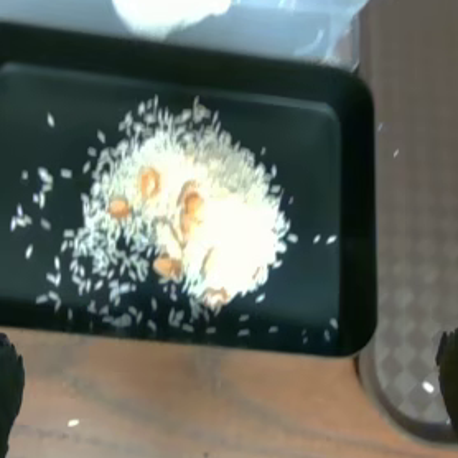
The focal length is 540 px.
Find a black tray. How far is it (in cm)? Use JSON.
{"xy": [32, 74], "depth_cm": 37.1}
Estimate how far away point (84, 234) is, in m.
0.34
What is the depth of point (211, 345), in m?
0.30
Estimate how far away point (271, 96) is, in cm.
38.5
